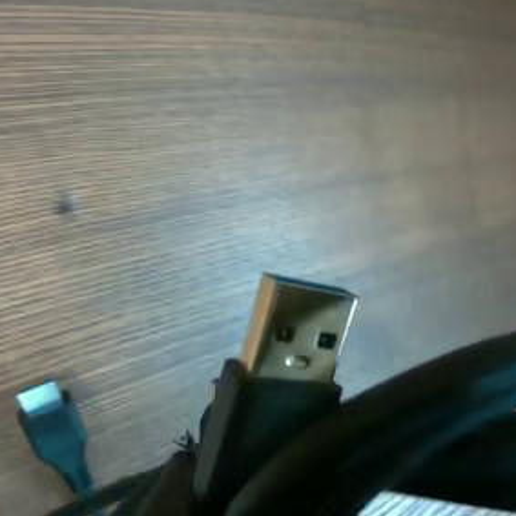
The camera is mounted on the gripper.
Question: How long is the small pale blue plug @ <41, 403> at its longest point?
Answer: 5.0 cm

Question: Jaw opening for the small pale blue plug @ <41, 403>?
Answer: 2.1 cm

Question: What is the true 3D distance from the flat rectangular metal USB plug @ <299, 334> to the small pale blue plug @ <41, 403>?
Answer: 19.2 cm

